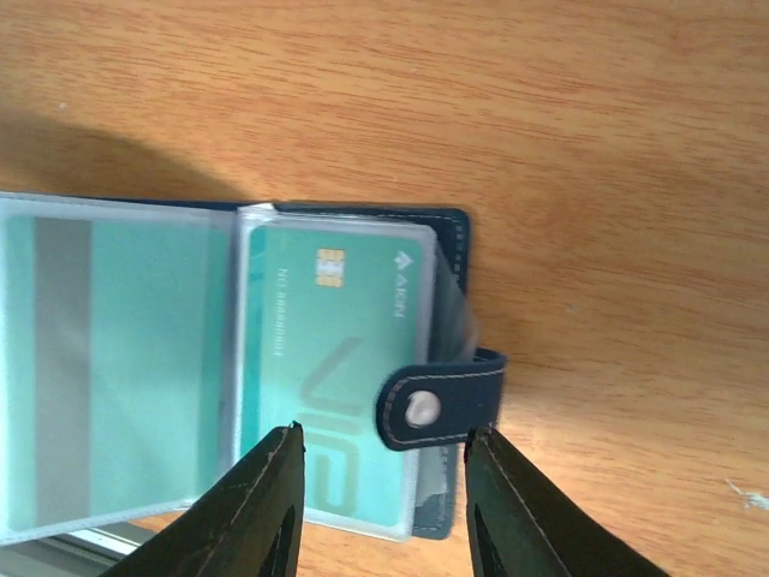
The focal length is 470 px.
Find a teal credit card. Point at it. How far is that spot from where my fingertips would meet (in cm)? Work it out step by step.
Where the fingertips would meet: pixel (384, 452), depth ~ 9.5 cm
Teal credit card: pixel (338, 291), depth ~ 13.5 cm
Forward = object depth - fingertip depth = 13.5 - 9.5 = 4.0 cm
Right of the fingertips ~ -1.3 cm
Down from the fingertips ~ -3.2 cm
Distance = sqrt(forward**2 + right**2 + down**2) = sqrt(4.0**2 + (-1.3)**2 + (-3.2)**2) = 5.3 cm
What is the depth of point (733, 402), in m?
0.133
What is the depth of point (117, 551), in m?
0.186
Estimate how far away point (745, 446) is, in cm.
13.4
